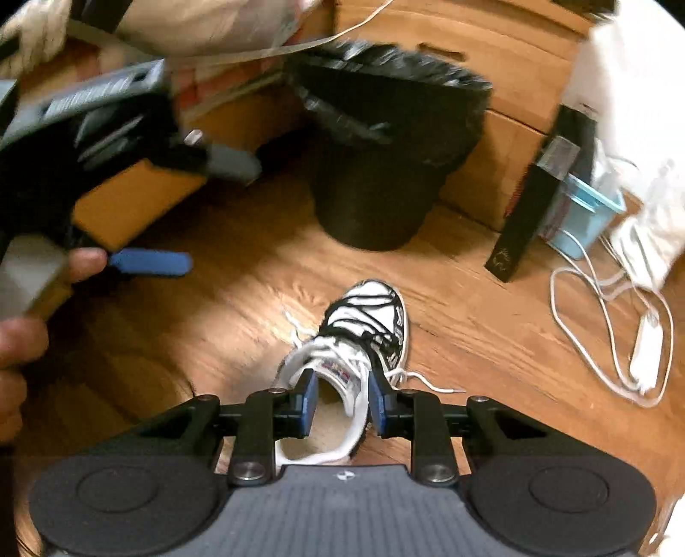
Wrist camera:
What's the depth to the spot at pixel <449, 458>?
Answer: 6 cm
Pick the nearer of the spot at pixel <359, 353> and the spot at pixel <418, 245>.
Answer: the spot at pixel <359, 353>
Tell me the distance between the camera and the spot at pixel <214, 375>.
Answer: 36 cm
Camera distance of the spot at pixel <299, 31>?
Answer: 39 cm
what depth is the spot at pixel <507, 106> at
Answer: 41 cm
